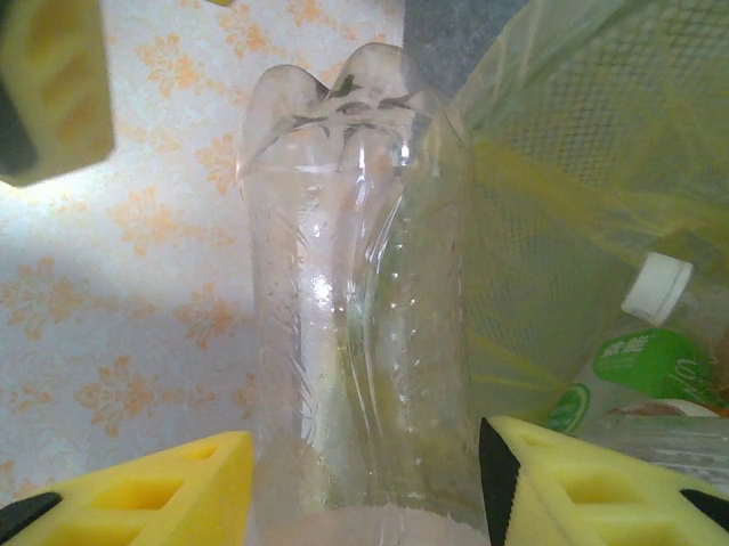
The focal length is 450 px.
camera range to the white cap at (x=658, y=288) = 19.6 centimetres
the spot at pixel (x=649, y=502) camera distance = 5.9 centimetres
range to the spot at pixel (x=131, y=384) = 35.2 centimetres
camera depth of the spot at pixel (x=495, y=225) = 18.0 centimetres
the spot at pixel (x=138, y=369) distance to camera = 35.6 centimetres
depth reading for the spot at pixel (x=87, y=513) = 6.0 centimetres
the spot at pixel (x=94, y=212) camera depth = 34.4 centimetres
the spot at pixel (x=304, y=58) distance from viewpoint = 49.5 centimetres
